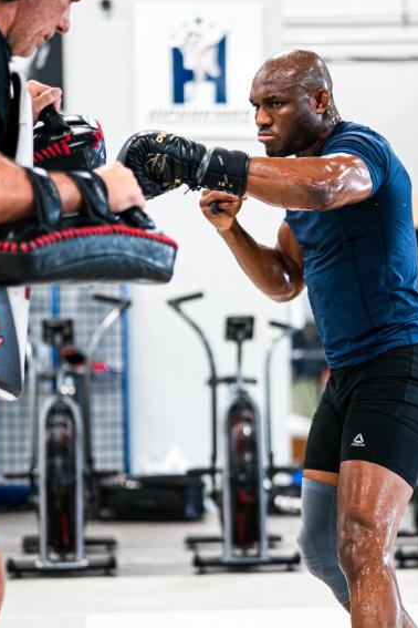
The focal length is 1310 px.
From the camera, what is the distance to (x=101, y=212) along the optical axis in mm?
2231

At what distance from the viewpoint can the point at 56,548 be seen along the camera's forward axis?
6534mm

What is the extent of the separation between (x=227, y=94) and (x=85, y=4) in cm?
133

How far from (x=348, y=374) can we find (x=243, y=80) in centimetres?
695

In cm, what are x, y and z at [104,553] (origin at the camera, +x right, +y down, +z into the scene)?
(-59, 135, 739)

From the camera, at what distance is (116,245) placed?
2210 mm

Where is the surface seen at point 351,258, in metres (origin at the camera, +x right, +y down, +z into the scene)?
(0.33, -0.13, 3.07)

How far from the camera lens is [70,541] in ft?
21.4

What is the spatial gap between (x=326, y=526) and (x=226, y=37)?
23.6 feet

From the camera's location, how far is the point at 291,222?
3.25 meters

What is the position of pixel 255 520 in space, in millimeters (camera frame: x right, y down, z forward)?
(237, 1040, 6578)

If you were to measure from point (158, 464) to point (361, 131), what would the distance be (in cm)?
708

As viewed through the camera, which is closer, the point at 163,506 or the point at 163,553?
the point at 163,553

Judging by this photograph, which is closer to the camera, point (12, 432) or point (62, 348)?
point (62, 348)

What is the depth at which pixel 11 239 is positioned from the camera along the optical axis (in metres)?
2.14

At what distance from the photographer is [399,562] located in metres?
6.53

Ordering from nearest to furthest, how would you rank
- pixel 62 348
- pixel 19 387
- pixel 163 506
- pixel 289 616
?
1. pixel 19 387
2. pixel 289 616
3. pixel 62 348
4. pixel 163 506

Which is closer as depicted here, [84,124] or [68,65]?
[84,124]

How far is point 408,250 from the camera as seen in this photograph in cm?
313

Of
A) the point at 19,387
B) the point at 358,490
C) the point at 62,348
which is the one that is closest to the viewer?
the point at 19,387

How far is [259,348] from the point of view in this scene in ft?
32.5

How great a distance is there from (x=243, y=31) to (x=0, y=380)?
7.91 m

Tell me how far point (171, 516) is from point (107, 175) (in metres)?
6.91
